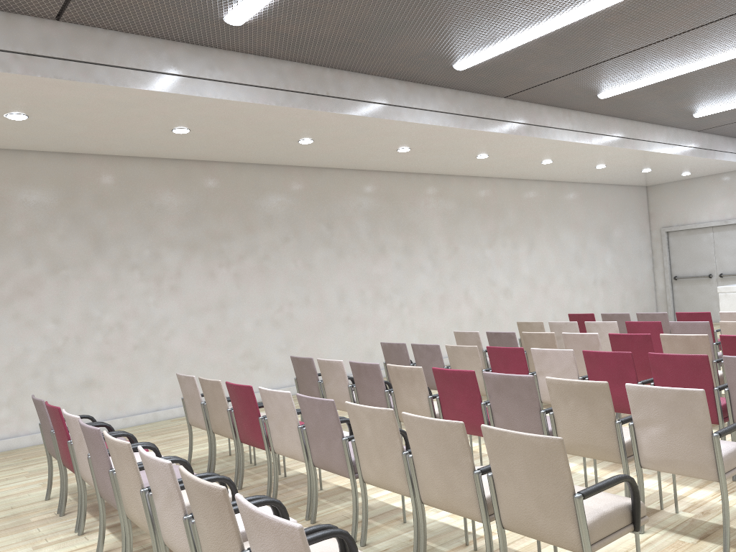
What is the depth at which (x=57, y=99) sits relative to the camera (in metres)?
5.87

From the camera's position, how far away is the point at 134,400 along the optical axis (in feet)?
27.1

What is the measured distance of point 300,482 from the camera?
206 inches

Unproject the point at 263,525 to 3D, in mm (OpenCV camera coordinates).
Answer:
(-331, 788, 2015)

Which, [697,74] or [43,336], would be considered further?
[697,74]

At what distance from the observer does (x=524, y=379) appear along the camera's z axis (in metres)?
4.28

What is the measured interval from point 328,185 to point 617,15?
5223 mm

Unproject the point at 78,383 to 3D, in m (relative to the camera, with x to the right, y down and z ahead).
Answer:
(-3.57, 1.32, 7.87)

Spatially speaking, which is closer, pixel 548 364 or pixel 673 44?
pixel 548 364

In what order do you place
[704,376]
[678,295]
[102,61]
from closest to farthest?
[704,376] < [102,61] < [678,295]

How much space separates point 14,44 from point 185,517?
4.32 meters

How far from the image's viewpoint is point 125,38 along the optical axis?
18.7 feet

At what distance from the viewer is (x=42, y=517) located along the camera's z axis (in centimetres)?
486

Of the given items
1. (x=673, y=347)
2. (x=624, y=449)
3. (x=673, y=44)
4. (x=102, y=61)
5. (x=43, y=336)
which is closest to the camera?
(x=624, y=449)

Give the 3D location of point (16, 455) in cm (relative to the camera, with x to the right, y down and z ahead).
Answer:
(-388, 198, 705)

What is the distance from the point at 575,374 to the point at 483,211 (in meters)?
7.37

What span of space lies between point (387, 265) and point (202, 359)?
361 centimetres

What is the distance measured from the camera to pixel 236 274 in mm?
9227

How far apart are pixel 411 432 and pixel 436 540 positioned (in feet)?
3.14

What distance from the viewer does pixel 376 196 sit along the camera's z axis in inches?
429

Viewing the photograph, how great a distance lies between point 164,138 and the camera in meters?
7.58

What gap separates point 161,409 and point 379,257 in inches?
170

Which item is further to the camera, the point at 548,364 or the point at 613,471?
the point at 548,364
